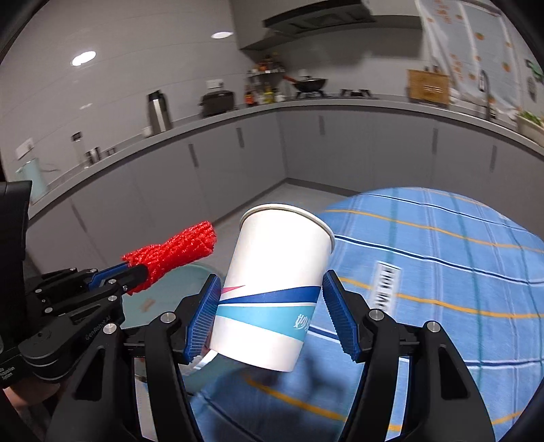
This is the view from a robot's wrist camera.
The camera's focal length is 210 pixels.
[INFO] blue checked cloth pixel: 442,258
[INFO] the spot at 440,183 camera distance: 1011 mm
[INFO] deeper object, the spot at 259,117 vs the spot at 124,271: The spot at 259,117
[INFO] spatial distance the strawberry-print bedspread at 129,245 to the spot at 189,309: Not in view
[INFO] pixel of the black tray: Not in the image
[INFO] white paper cup in frame: Yes
